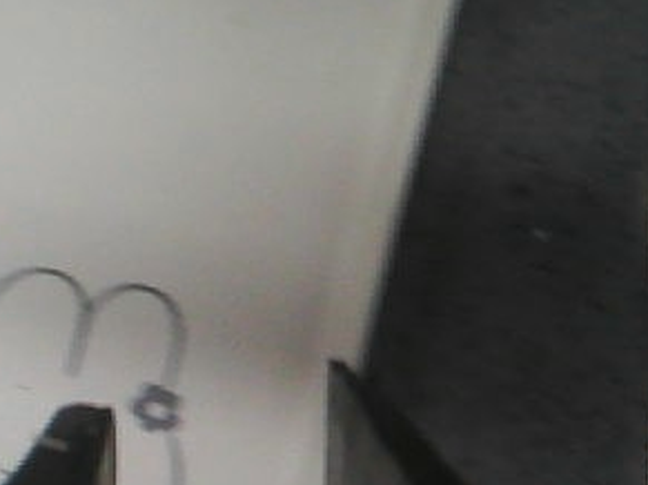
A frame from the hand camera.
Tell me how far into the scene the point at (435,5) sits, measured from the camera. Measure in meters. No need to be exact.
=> 0.25 meters.
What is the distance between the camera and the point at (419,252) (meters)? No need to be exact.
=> 0.26 meters.
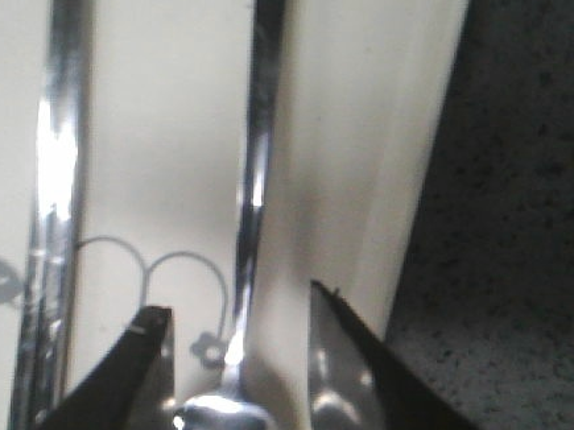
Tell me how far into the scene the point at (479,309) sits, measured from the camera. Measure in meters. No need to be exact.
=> 0.17 meters.
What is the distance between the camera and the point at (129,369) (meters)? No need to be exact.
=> 0.09 meters.
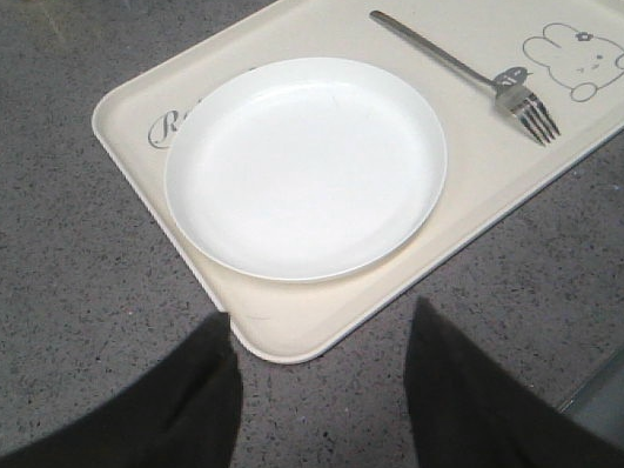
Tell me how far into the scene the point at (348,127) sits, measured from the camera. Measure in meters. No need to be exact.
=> 0.40 meters.
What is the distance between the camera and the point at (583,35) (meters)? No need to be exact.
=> 0.43 meters.
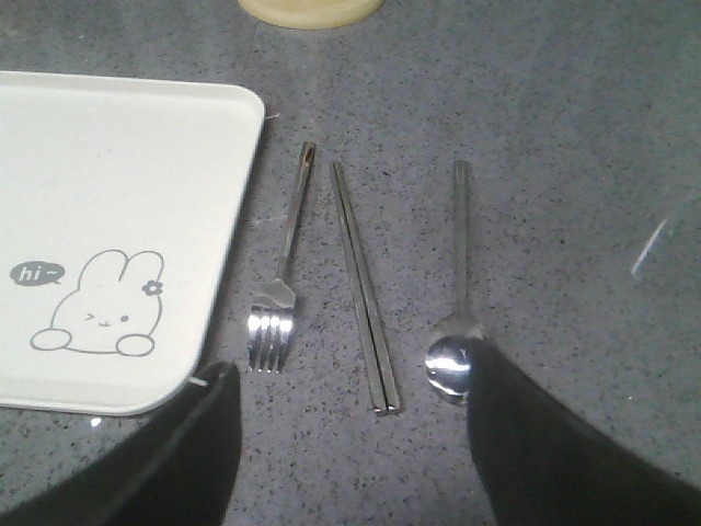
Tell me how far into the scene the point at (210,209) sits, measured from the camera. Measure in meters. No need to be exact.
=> 0.36 meters.
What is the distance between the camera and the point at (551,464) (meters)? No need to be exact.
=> 0.08 meters.
